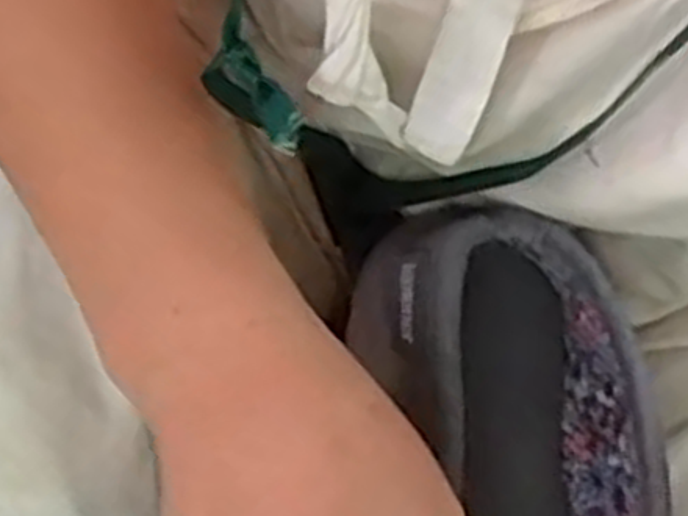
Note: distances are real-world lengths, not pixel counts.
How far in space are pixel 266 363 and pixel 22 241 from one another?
5.15 inches

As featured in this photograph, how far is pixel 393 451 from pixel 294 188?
0.14 m

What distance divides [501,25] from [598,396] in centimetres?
13.5

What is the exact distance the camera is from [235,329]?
263 millimetres

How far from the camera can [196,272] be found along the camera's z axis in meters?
0.27

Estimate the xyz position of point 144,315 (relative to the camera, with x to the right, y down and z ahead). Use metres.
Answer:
(-0.049, 0.014, 0.269)

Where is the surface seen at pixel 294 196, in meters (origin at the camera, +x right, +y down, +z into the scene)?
(-0.017, -0.021, 0.382)

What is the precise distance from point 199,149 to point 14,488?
11.7 centimetres

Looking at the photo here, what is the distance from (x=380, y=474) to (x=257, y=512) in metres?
0.03

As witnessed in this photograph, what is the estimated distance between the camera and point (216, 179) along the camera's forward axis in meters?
0.28

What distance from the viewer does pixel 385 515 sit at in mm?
260

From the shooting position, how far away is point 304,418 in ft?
0.86

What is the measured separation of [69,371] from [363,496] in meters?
0.12

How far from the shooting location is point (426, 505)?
0.27 m

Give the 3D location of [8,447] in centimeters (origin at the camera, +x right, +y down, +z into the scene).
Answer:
(-9.9, 5.7, 31.9)

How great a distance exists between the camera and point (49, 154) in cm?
28.7

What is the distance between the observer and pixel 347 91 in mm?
261

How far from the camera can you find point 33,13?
11.54 inches
